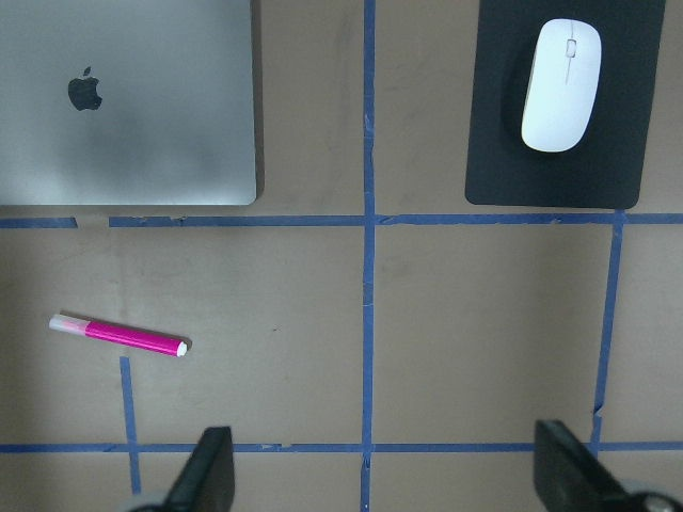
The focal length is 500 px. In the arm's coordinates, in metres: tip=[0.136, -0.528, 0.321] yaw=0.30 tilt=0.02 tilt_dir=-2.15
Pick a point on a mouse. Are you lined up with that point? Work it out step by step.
Mouse: at (568, 56)
Spot straight below the gripper: (361, 274)
Error right in the image ≈ 0.180 m
Error up in the image ≈ 0.190 m
Image right, in the arm's axes = (cos(yaw), sin(yaw)) = (cos(0.30), sin(0.30)) = (0.955, 0.296)
Image up, in the arm's axes = (-sin(yaw), cos(yaw)) = (-0.296, 0.955)
Move = error right × image right + error up × image up = 0.180 × (0.955, 0.296) + 0.190 × (-0.296, 0.955) = (0.116, 0.235) m
Goal = tip + move = (0.136, -0.528) + (0.116, 0.235) = (0.252, -0.293) m
Length of the move = √(0.116² + 0.235²) = 0.262 m
Lined up (within 0.02 m)? 0.262 ≥ 0.02, so no
